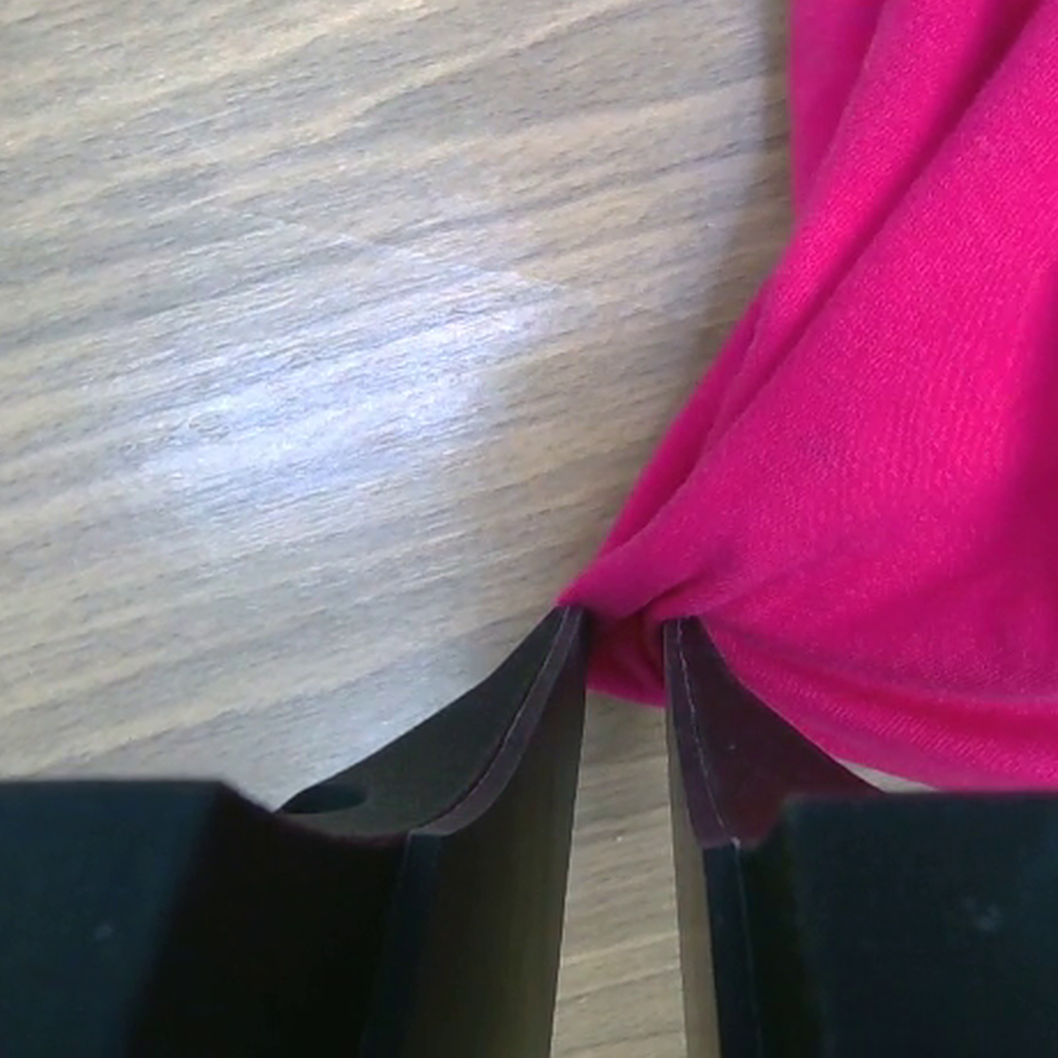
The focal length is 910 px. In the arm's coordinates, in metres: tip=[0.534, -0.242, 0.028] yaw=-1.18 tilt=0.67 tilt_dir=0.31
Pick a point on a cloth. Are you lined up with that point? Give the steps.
Cloth: at (1017, 492)
Spot straight below the gripper: (619, 628)
Error right in the picture ≈ 0.059 m
Error up in the picture ≈ 0.025 m
Picture right, in the arm's axes = (cos(yaw), sin(yaw)) = (cos(-1.18), sin(-1.18)) = (0.381, -0.925)
Picture up, in the arm's axes = (-sin(yaw), cos(yaw)) = (0.925, 0.381)
Move = error right × picture right + error up × picture up = 0.059 × (0.381, -0.925) + 0.025 × (0.925, 0.381) = (0.046, -0.045) m
Goal = tip + move = (0.534, -0.242) + (0.046, -0.045) = (0.580, -0.287) m
Length of the move = √(0.046² + (-0.045)²) = 0.064 m
Lined up (within 0.02 m)? 0.064 ≥ 0.02, so no
